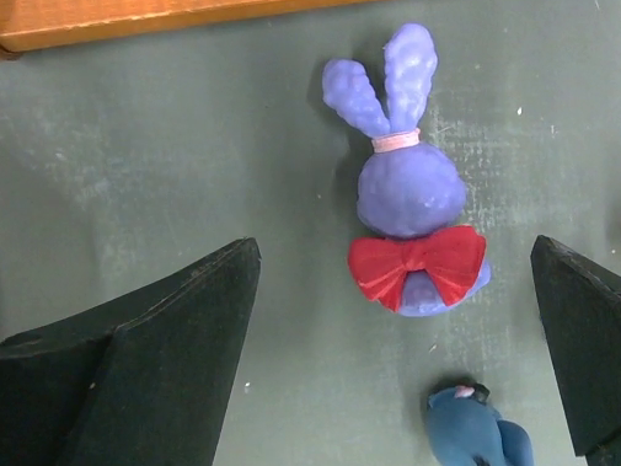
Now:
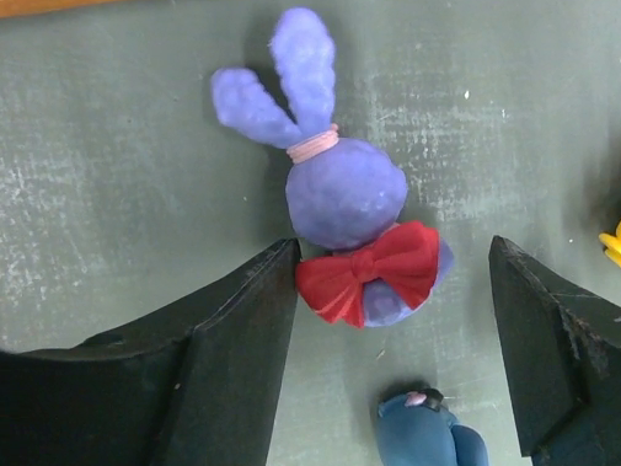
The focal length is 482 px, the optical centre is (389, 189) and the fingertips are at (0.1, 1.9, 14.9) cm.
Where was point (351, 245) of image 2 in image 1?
[407, 235]
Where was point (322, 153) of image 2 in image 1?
[402, 148]
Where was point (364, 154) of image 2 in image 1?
[435, 156]
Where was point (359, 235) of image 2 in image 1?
[418, 227]
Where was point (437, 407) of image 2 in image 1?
[484, 401]
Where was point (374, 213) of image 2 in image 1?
[435, 210]
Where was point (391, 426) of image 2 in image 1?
[440, 416]
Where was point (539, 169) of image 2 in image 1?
[584, 182]
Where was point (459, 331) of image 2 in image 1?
[505, 331]
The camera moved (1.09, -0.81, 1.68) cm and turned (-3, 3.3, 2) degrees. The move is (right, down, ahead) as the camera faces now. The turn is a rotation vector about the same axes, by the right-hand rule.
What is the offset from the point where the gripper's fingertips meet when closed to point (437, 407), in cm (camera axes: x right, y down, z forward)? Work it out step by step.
Same point in image 1: (484, 401)
Lens distortion: small
Corrected for the turn = (484, 401) rotated by (3, -3.3, -2) degrees = (460, 367)
Shift in y = 367 − 407 = -40 px
Pixels from centre = 367 − 189 = 178 px
Depth = (focal length × move down − pixels from centre × move ahead) ÷ shift = (482 × (-0.81) − 178 × 1.68) ÷ (-40) = (-390.42 − 299.04) ÷ (-40) = -689.46 ÷ (-40) = 17.2 cm
Right of the camera = (x − centre x) × depth ÷ focal length = (437 − 389) × 17.2 ÷ 482 = 1.7 cm
Down from the camera = (y − centre y) × depth ÷ focal length = (407 − 189) × 17.2 ÷ 482 = 7.8 cm
From the fingertips = (right, down, depth) − fingertips = (1.7, 7.8, 17.2) − (0.1, 1.9, 14.9) = (1.6, 5.9, 2.3) cm
Between the fingers? no
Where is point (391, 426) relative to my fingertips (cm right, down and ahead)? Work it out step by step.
Same point in image 1: (440, 416)
Lens distortion: small
Corrected for the turn = (440, 416) rotated by (3, -3.3, -2) degrees = (418, 384)
Shift in y = 384 − 426 = -42 px
Pixels from centre = 384 − 189 = 195 px
Depth = (focal length × move down − pixels from centre × move ahead) ÷ shift = (482 × (-0.81) − 195 × 1.68) ÷ (-42) = (-390.42 − 327.6) ÷ (-42) = -718.02 ÷ (-42) = 17.1 cm
Right of the camera = (x − centre x) × depth ÷ focal length = (391 − 389) × 17.1 ÷ 482 = 0.1 cm
Down from the camera = (y − centre y) × depth ÷ focal length = (426 − 189) × 17.1 ÷ 482 = 8.4 cm
From the fingertips = (right, down, depth) − fingertips = (0.1, 8.4, 17.1) − (0.1, 1.9, 14.9) = (0.0, 6.5, 2.2) cm
Between the fingers? no
